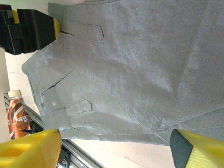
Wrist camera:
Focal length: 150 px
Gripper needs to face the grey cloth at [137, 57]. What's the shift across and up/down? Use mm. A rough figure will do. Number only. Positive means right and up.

(31, 10)

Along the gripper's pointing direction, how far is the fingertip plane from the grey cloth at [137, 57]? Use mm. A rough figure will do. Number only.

139

